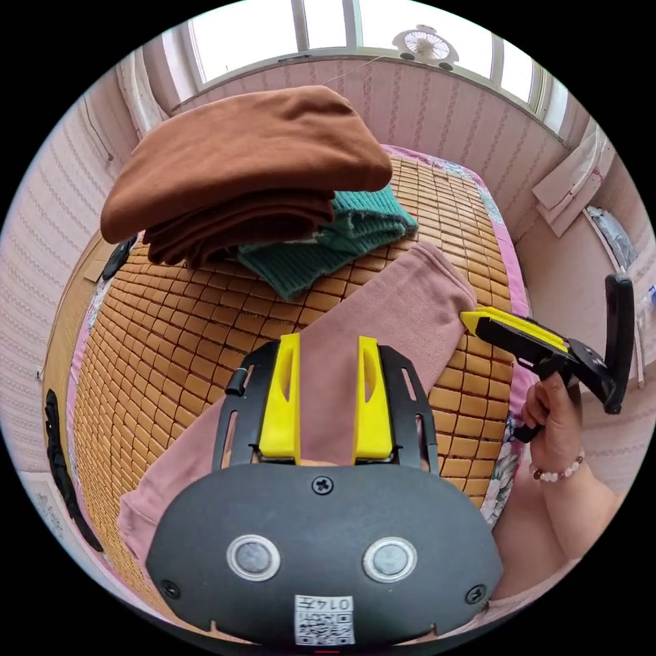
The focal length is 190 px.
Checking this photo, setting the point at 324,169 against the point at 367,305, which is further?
the point at 367,305

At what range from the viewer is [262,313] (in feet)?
0.672

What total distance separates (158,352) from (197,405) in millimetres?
106

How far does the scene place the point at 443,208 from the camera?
0.254 meters

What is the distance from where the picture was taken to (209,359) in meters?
0.193

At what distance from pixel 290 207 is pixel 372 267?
0.121 m

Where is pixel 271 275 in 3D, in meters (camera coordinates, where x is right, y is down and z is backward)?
(-0.060, -0.061, -0.188)

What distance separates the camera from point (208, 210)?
117 millimetres

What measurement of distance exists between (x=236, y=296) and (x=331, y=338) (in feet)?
0.424

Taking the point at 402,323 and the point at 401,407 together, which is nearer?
the point at 401,407

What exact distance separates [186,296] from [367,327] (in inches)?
9.72

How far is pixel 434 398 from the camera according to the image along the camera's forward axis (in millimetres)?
164

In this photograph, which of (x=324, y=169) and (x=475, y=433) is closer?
(x=324, y=169)

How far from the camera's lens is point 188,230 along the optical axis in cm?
12.4

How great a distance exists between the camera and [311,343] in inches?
7.12

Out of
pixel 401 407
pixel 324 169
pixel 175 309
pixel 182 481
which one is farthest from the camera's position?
pixel 175 309

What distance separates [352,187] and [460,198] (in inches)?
12.45

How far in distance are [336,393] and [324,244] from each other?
0.157 m

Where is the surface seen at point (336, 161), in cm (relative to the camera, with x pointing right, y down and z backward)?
(0.5, -12.6, -10.6)

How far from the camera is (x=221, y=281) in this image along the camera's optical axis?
226 mm

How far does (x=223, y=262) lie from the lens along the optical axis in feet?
0.773

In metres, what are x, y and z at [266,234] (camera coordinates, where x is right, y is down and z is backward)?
(-0.058, -0.091, -0.155)

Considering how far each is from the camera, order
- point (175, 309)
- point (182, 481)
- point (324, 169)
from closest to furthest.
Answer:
point (324, 169)
point (182, 481)
point (175, 309)
